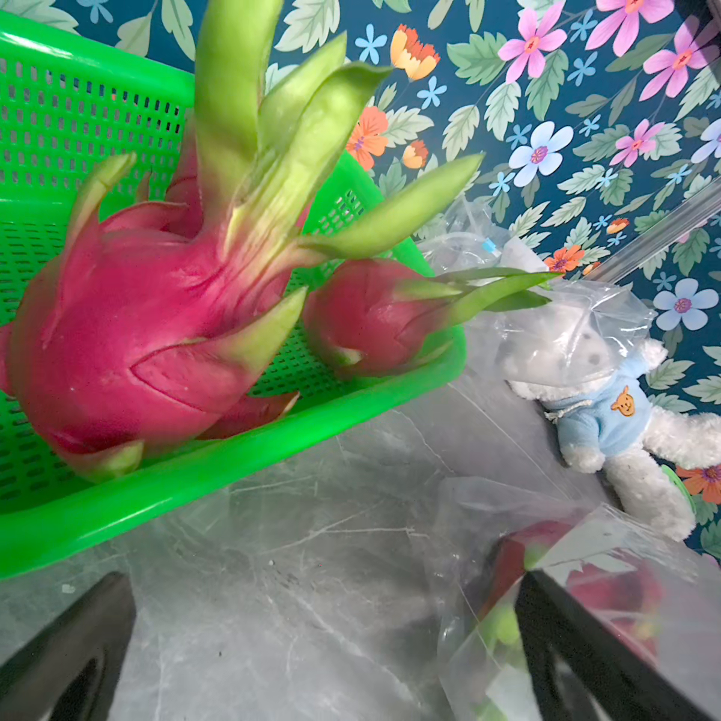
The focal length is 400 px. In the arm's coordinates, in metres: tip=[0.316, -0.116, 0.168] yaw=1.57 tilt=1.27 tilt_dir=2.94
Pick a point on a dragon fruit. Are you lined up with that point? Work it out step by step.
Dragon fruit: pixel (133, 351)
Going straight down, the gripper lands at: (154, 675)
Offset right in the picture ≈ -0.061 m
Offset up in the picture ≈ 0.075 m
Picture right, in the arm's axes = (cos(yaw), sin(yaw)) = (cos(1.57), sin(1.57)) = (0.001, 1.000)
Picture up, in the arm's axes = (-sin(yaw), cos(yaw)) = (-1.000, 0.001)
Move = offset right * picture right + offset up * picture up = -0.061 * (0.001, 1.000) + 0.075 * (-1.000, 0.001) = (-0.075, -0.061) m
Goal = tip + move = (0.316, -0.116) + (-0.075, -0.061) = (0.241, -0.177) m
Distance to move = sqrt((-0.075)^2 + (-0.061)^2) = 0.097 m
Lined up (within 0.02 m)? 0.097 >= 0.02, so no
